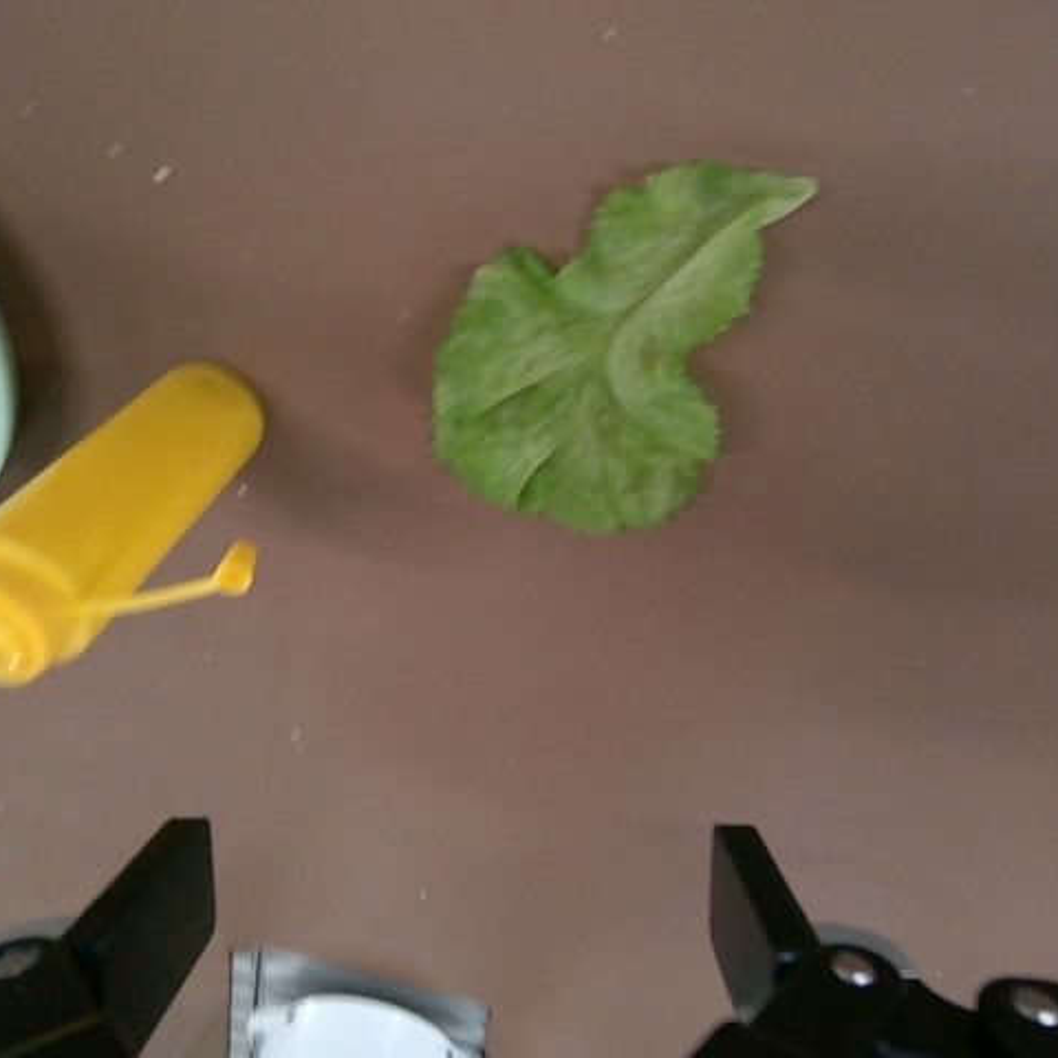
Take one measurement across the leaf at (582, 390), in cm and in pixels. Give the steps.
Real size: about 14.4 cm
Edges: (536, 513), (664, 173)
Size in the image = sqrt((664 - 536)^2 + (513 - 173)^2) = 363 px
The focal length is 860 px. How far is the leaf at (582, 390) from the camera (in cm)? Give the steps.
Depth = focal length * real size / size in the image = 860 * 14.4 / 363 = 34.1 cm
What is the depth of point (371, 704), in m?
0.455
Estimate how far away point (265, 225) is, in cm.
31.9
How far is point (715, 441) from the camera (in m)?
0.314
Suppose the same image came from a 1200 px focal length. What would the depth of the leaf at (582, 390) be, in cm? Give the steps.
Depth = focal length * real size / size in the image = 1200 * 14.4 / 363 = 47.6 cm
